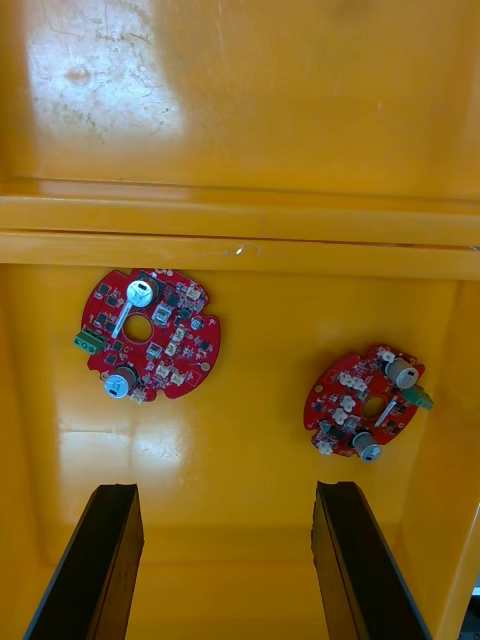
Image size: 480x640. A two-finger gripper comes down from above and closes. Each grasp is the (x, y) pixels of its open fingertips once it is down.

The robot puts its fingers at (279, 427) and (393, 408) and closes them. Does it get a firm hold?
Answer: No

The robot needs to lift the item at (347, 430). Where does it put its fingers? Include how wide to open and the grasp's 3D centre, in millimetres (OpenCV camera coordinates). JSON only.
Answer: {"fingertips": [[285, 405], [388, 439]], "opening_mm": 86, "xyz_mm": [79, 83, 288]}

